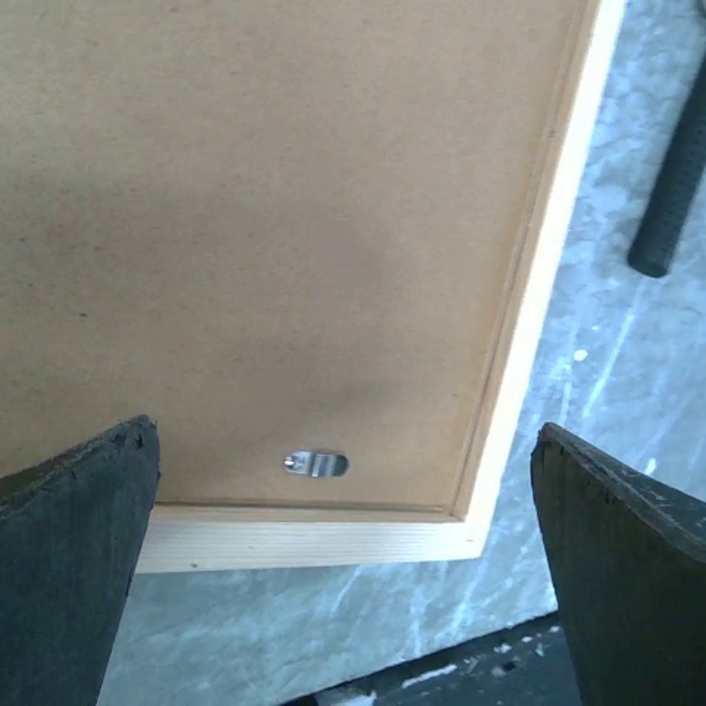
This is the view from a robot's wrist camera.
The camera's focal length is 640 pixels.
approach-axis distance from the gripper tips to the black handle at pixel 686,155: 18.3 centimetres.
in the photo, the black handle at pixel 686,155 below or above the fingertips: Above.
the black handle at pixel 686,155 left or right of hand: Right.
